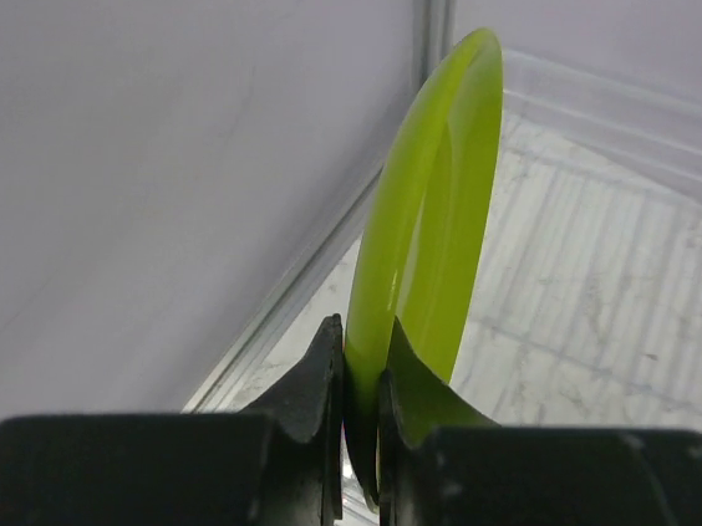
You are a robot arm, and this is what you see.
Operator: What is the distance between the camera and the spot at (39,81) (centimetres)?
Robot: 21.2cm from the camera.
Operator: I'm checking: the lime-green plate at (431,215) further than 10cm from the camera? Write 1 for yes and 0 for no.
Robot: 1
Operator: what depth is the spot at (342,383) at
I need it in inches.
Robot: Depth: 3.8in.
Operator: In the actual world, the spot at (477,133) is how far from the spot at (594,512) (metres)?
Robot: It comes to 0.180m.
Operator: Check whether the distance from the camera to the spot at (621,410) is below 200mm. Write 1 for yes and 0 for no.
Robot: 0
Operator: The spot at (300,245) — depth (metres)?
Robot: It's 0.505m away.
